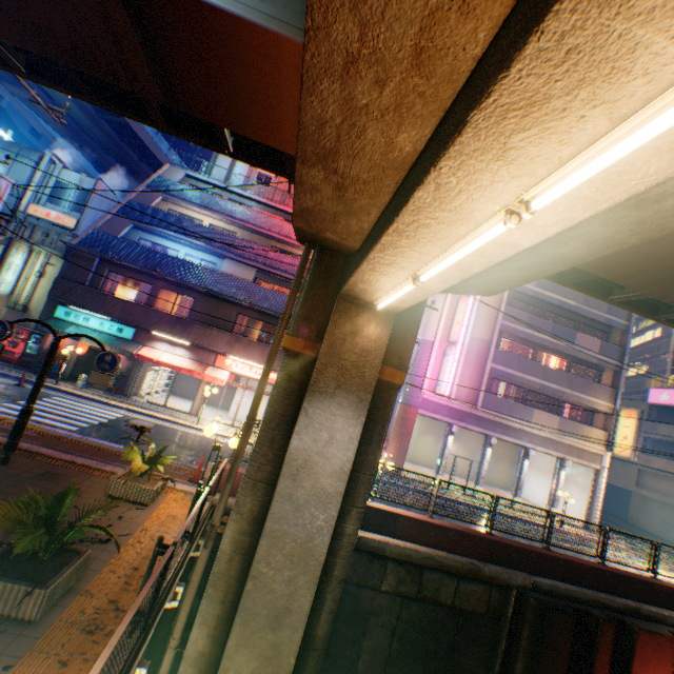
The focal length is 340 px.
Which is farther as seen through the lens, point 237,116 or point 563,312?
point 563,312

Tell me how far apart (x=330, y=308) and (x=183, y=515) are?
6178 millimetres

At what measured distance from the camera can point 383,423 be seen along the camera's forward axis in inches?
334

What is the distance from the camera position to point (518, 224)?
351cm

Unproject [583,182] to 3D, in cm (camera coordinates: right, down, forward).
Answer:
(200, -125, 273)

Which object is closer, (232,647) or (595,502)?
(232,647)

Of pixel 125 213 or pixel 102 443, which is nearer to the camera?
pixel 102 443

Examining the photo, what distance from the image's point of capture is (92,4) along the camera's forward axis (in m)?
4.21

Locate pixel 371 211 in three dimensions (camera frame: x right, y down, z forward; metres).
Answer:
(0.54, -1.98, 5.30)

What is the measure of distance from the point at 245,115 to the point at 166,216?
67.5 feet

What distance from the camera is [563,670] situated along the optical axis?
1009 centimetres

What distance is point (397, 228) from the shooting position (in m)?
4.31

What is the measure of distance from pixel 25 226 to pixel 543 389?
35.5m

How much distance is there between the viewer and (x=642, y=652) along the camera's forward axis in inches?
416

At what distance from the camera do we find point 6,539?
5.64 m

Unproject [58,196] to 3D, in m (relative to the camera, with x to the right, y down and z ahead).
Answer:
(-17.99, -9.08, 21.77)

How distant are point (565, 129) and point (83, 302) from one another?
74.2 ft

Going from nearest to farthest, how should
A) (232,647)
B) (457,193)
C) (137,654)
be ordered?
(457,193), (137,654), (232,647)

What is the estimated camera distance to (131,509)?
7.75m

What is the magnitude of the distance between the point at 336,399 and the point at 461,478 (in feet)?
85.1

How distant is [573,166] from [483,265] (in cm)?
206

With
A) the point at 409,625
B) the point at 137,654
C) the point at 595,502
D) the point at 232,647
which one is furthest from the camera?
the point at 595,502

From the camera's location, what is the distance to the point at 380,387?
8516mm
